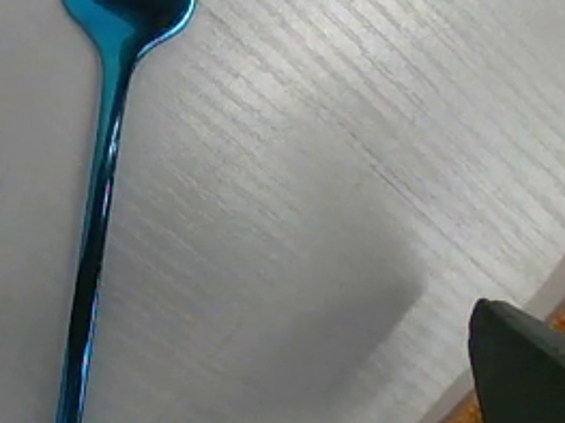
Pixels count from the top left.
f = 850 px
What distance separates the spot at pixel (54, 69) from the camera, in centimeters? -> Approximately 14.8 cm.
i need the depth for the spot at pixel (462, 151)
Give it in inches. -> 6.5 in or so.
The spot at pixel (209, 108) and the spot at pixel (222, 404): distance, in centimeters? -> I get 5.8 cm.
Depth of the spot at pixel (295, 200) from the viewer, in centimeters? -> About 16.1 cm from the camera.
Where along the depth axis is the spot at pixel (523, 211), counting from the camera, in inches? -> 6.7 in from the camera.
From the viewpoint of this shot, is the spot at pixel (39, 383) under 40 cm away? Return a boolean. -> true
